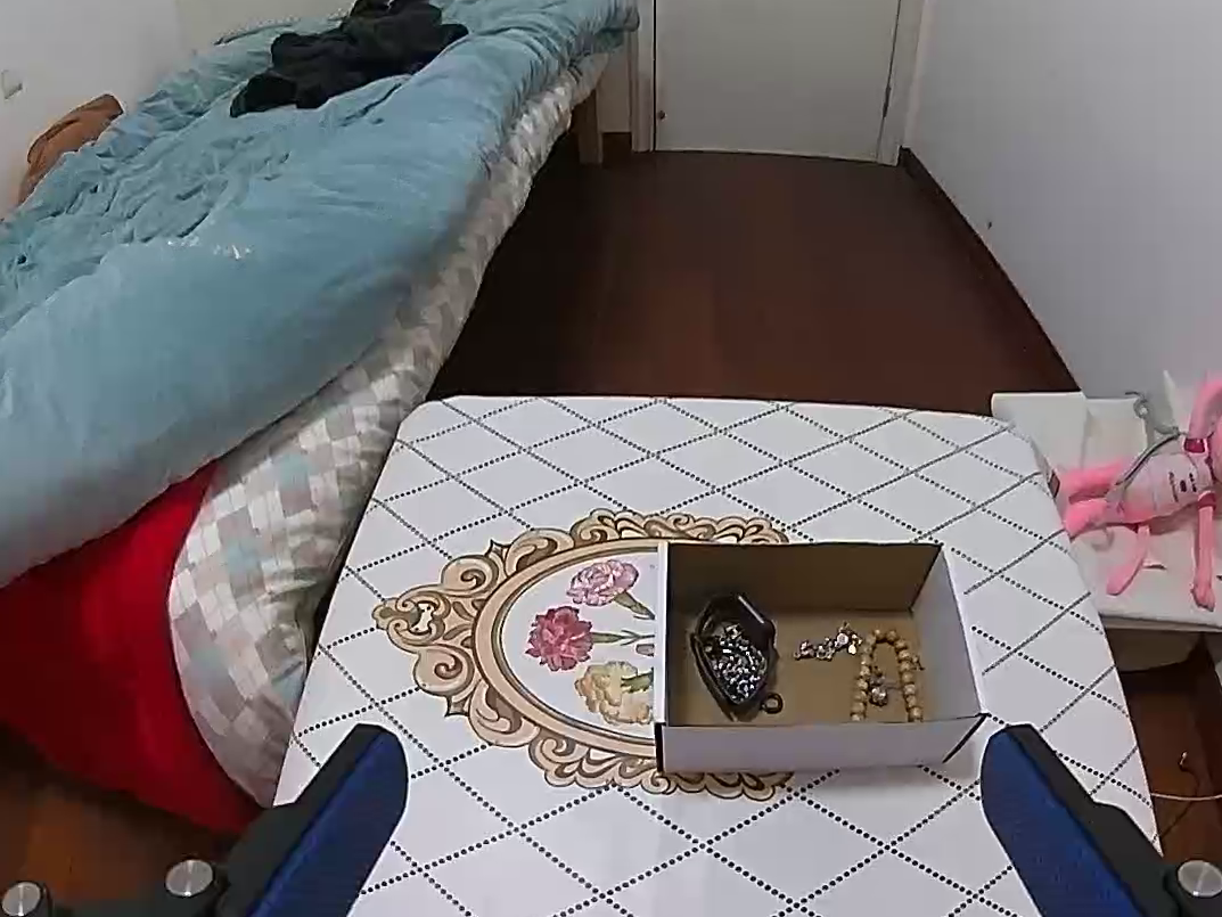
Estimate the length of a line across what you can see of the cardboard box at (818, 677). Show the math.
Real size ≈ 13.6 cm
Opposite edges: (818, 543), (818, 770)
Size in the image = 770 - 543 = 227 px
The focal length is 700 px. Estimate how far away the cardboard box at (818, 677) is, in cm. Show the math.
Distance from the camera = focal length * real size / size in the image = 700 * 13.6 / 227 = 41.9 cm
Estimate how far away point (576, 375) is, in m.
1.33
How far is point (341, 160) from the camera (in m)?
0.62
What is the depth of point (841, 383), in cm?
135.1
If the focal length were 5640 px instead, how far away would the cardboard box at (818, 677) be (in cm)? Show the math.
Distance from the camera = focal length * real size / size in the image = 5640 * 13.6 / 227 = 337.9 cm
